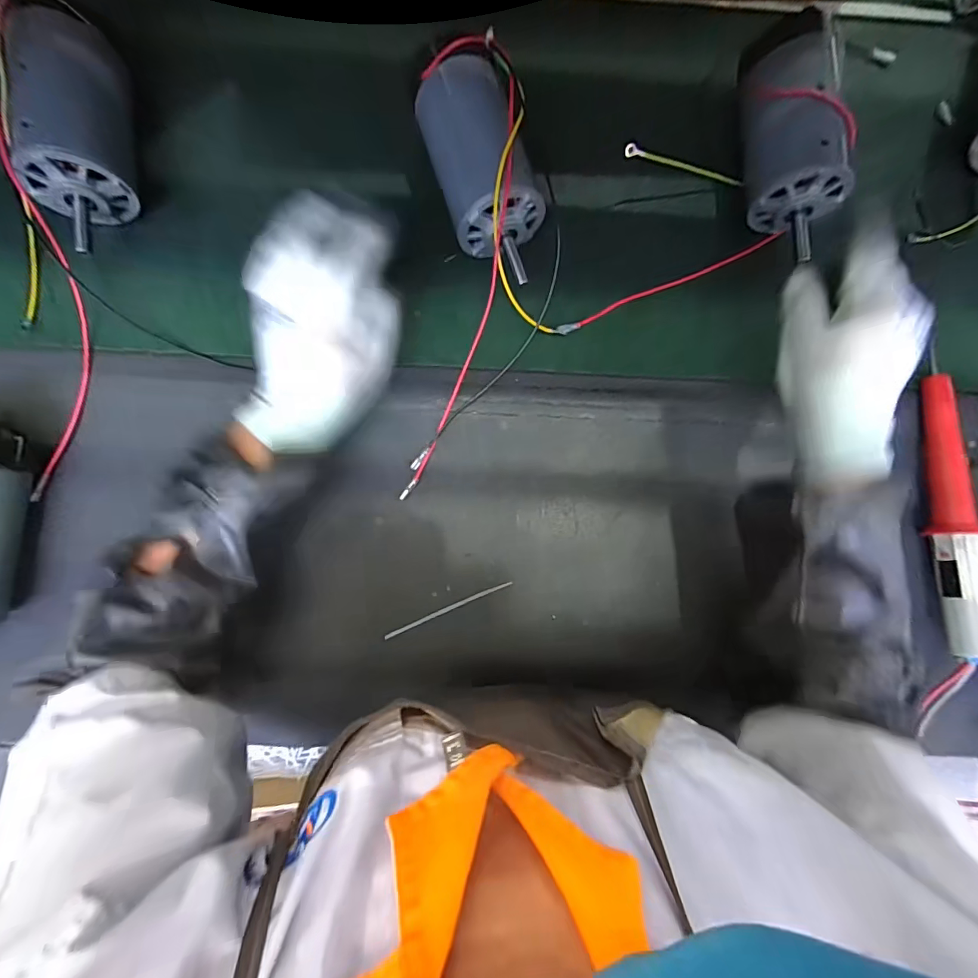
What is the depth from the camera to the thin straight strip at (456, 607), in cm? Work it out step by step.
Edge pixels: (383, 637), (510, 582)
Actual size parallel to the image plane ≈ 12.5 cm
Size in pixels = √((510 - 383)² + (637 - 582)²) = 138 px
Focal length ≈ 450 px
Distance = focal length × actual size / size in pixels = 450 × 12.5 / 138 = 40.8 cm
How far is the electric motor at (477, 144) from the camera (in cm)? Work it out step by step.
Edge pixels: (448, 42), (520, 284)
Actual size parallel to the image plane ≈ 22.5 cm
Size in pixels = √((520 - 448)² + (284 - 42)²) = 252 px
Distance = focal length × actual size / size in pixels = 450 × 22.5 / 252 = 40.2 cm
